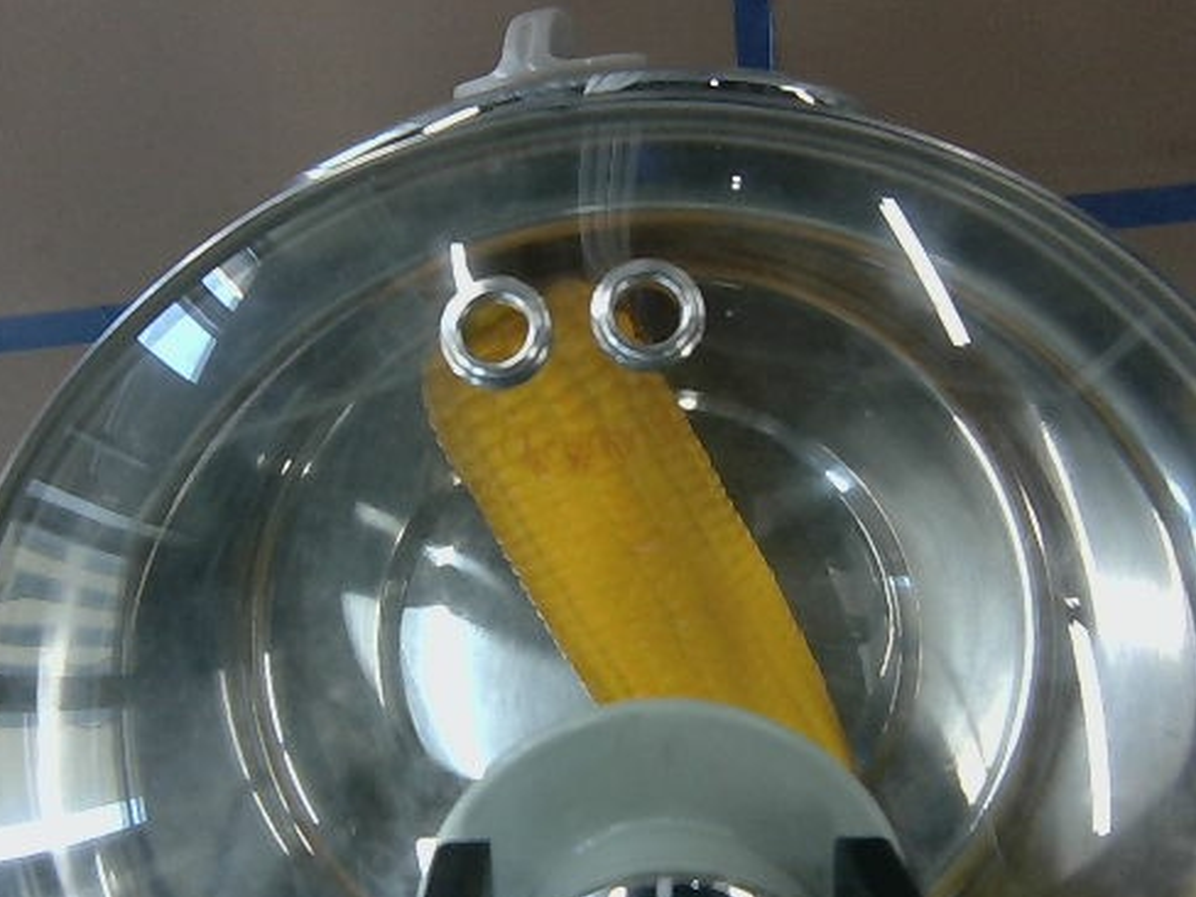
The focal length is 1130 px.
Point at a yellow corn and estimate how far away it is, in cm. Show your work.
Pixel: (589, 476)
Edge pixels: (541, 617), (732, 505)
Span in pixels = sqrt((732 - 541)^2 + (617 - 505)^2) = 221 px
Real span ≈ 4.6 cm
Depth = focal length * real span / span in pixels = 1130 * 4.6 / 221 = 23.5 cm
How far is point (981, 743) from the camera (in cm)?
28.2
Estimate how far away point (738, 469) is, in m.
0.284
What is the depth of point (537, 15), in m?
0.286
